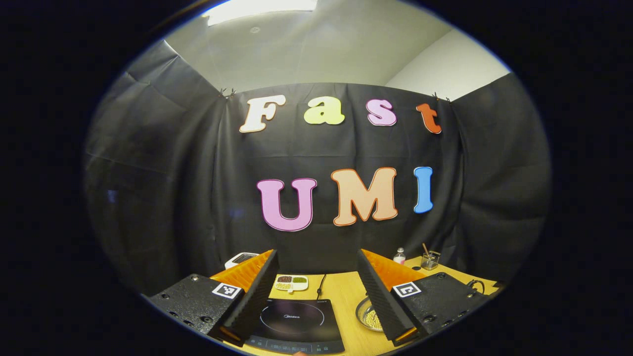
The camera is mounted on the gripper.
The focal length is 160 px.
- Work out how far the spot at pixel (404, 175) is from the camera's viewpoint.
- 28.5 in
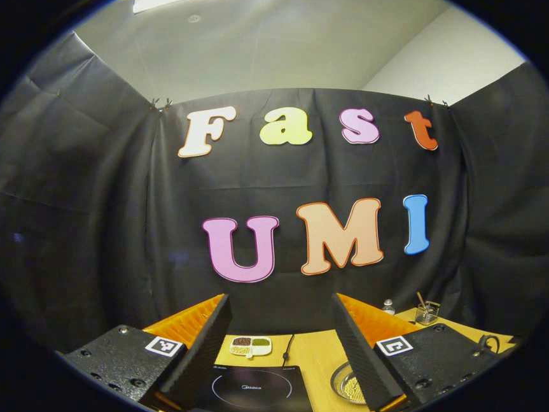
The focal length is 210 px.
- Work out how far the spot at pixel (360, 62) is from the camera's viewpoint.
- 57.1 in
